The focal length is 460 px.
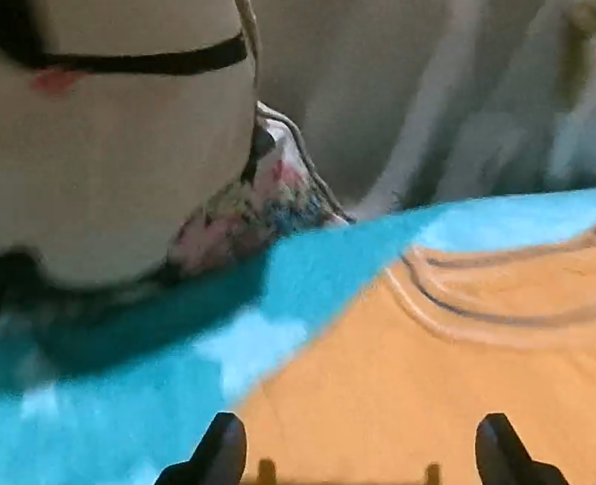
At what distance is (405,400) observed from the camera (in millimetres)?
213

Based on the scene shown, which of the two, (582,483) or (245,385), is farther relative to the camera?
(245,385)

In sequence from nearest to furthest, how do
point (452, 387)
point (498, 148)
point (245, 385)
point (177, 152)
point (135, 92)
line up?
point (135, 92) < point (177, 152) < point (452, 387) < point (245, 385) < point (498, 148)

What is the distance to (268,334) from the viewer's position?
26.0cm

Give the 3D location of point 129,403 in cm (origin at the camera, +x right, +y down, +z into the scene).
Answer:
(-10.3, 9.2, 24.7)

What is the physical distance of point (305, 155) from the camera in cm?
29.0

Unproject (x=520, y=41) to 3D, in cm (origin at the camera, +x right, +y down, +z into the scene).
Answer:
(11.8, -11.7, 21.5)

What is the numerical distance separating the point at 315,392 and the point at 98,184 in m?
0.149

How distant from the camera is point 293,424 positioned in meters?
0.221

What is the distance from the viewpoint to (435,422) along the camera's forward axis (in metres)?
0.203

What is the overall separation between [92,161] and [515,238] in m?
0.246

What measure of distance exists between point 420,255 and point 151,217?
16.4 cm

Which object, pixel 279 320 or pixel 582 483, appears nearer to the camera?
pixel 582 483

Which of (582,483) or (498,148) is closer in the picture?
(582,483)

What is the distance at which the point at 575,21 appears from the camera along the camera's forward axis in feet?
0.582

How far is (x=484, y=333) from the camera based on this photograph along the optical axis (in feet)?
0.739

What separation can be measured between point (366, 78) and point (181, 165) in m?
0.126

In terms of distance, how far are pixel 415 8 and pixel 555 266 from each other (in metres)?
0.173

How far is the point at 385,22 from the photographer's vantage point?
0.213m

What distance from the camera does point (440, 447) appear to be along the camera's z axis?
7.69 inches

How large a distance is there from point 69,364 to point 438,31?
0.298 metres

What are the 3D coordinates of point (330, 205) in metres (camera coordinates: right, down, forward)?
(0.023, -0.027, 0.328)

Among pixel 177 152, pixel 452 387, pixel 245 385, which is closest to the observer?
pixel 177 152
